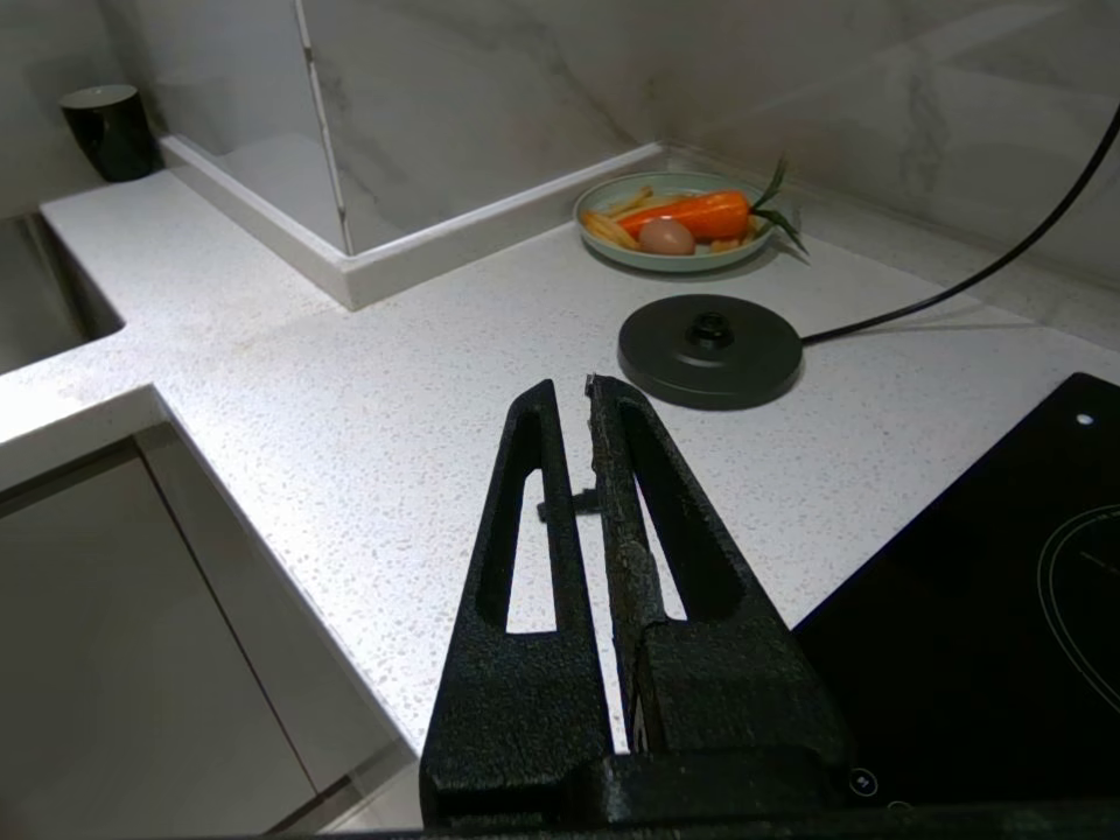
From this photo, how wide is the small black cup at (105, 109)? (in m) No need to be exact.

0.09 metres.

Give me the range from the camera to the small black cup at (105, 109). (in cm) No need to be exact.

90 centimetres.

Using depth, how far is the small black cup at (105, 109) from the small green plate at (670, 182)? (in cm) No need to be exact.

68 centimetres.

